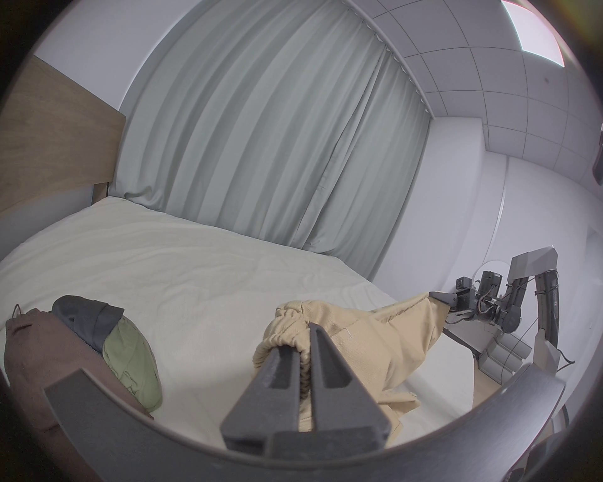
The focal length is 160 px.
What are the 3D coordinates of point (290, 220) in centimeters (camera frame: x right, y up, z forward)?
(-9.0, 17.7, 134.7)

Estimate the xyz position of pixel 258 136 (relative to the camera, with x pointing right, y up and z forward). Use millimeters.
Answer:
(-284, 701, 954)

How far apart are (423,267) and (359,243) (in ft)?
2.959

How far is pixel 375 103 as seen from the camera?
1192 mm

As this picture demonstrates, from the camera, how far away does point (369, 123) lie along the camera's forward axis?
1.257 meters

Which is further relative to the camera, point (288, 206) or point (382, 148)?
point (382, 148)

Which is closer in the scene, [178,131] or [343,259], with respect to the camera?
[178,131]

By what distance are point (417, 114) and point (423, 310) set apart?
2.618 metres

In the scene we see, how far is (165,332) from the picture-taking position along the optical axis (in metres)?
0.243

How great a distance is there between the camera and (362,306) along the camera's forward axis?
2.522 feet

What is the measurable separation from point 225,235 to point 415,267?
2106 millimetres

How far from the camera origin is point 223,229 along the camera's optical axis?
1.071 metres

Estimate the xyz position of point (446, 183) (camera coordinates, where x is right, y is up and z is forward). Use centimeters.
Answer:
(188.1, 74.7, 159.9)

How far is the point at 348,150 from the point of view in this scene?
1.263 meters

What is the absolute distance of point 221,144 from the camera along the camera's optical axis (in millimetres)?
856

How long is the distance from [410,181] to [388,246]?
92.6 centimetres

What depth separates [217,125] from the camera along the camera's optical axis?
32.15 inches

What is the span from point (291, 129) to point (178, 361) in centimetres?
131.8

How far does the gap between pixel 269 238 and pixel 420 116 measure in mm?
2550

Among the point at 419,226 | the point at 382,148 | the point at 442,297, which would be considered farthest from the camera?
the point at 419,226

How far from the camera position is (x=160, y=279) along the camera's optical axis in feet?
1.190

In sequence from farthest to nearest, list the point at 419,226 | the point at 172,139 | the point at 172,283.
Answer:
the point at 419,226 → the point at 172,139 → the point at 172,283
